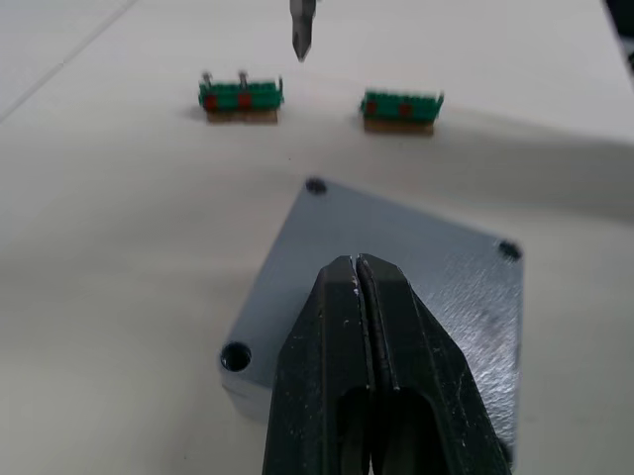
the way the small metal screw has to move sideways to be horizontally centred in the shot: left.
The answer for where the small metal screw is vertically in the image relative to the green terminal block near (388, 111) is down.
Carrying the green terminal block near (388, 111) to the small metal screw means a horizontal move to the right in the frame.
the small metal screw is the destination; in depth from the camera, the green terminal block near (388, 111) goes closer
